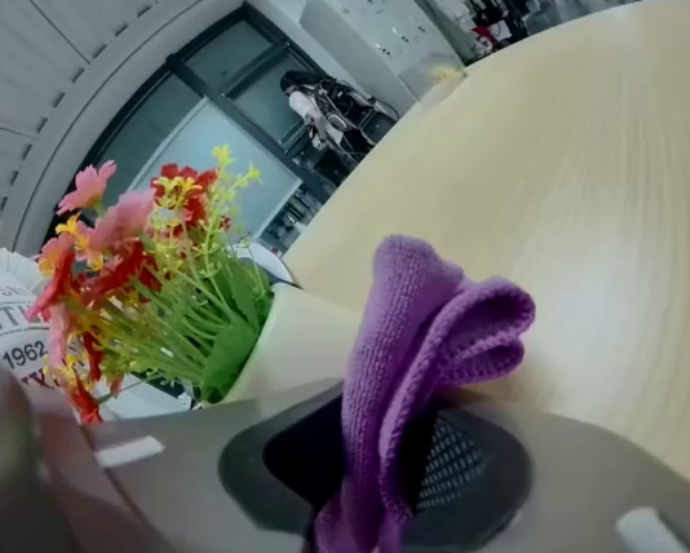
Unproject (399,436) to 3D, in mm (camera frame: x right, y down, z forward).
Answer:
(18, 58, 73)

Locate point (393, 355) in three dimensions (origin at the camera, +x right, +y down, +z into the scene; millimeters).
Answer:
(15, 26, 73)

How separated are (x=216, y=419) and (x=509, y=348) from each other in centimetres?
11.5

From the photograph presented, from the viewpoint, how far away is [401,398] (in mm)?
72

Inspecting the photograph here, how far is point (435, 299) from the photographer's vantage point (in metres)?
0.075

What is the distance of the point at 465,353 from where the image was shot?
0.251 feet

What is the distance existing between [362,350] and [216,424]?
0.053 metres

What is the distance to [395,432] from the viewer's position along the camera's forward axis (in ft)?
0.237

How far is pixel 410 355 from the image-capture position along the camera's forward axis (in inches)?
2.93

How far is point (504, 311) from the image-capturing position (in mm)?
75

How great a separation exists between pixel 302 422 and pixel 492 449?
0.057 metres

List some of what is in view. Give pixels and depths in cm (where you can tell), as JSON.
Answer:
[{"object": "folded purple cloth", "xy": [421, 331], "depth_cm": 7.5}, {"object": "pot", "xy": [293, 331]}]

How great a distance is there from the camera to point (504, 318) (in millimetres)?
77

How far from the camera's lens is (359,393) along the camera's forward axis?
0.245 feet
